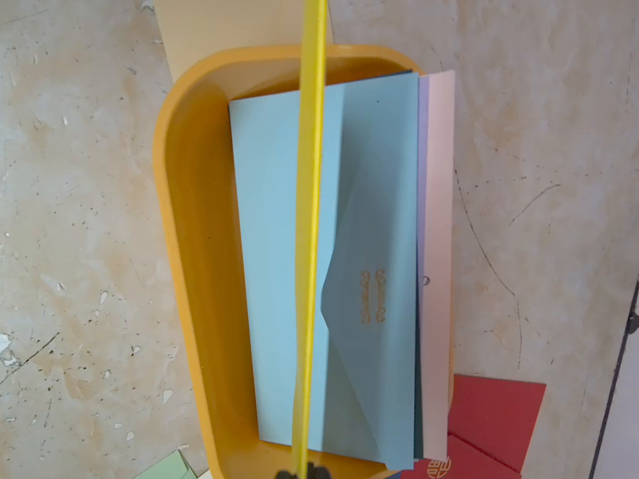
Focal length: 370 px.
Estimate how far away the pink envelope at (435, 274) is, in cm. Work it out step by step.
True size ≈ 21.8 cm
Opposite edges: (434, 459), (437, 73)
Size in the image = √((437 − 434)² + (459 − 73)²) = 386 px
Distance = focal length × true size ÷ size in the image = 370 × 21.8 ÷ 386 = 20.9 cm
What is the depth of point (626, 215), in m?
0.367
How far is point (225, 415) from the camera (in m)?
0.244
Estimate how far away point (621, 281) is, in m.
0.384
